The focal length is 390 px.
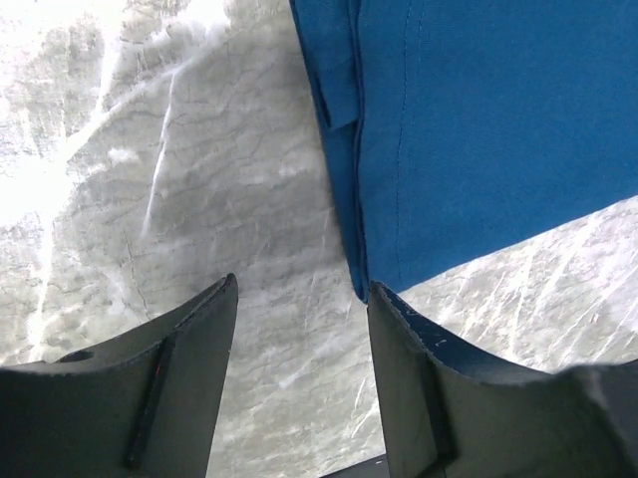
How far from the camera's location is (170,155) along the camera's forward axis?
0.138 meters

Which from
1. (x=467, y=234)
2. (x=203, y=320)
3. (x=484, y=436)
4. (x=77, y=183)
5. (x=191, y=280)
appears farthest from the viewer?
(x=467, y=234)

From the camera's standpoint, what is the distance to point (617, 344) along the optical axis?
34.4 centimetres

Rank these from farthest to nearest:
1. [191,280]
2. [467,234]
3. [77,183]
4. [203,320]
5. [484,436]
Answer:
[467,234] → [191,280] → [77,183] → [203,320] → [484,436]

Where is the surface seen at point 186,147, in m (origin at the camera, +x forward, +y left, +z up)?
(0.139, 0.047, 0.034)

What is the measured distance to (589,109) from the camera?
20.5 cm

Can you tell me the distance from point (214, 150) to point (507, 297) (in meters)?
0.206

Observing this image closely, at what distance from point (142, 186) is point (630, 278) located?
1.162 feet

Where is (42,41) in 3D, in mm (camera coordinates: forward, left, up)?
(112, 80, 58)

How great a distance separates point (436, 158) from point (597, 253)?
17.5 cm

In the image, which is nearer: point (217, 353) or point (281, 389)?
point (217, 353)

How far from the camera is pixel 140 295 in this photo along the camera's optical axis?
0.508ft

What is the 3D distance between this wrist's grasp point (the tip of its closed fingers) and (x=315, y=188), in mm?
44

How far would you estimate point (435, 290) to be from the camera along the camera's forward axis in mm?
221

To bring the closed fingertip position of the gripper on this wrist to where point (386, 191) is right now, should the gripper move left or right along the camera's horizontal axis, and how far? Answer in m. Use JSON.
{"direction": "right", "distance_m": 0.037}

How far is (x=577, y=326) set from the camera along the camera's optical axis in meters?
0.303

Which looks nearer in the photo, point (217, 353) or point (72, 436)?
point (72, 436)

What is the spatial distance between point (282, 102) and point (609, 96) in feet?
0.599

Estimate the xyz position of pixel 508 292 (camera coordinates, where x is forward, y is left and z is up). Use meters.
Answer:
(0.249, -0.123, -0.033)

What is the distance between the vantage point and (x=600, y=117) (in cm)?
21.1

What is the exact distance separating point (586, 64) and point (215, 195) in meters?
0.192

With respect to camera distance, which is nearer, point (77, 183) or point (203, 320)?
point (203, 320)

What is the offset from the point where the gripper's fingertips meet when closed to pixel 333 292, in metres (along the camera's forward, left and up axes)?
(0.043, -0.014, -0.007)

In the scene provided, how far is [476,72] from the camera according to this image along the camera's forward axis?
170mm

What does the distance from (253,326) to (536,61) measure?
181 millimetres

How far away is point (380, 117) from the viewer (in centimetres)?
16.0

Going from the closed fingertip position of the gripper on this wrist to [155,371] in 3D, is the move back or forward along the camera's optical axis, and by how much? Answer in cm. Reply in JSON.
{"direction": "back", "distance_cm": 7.1}
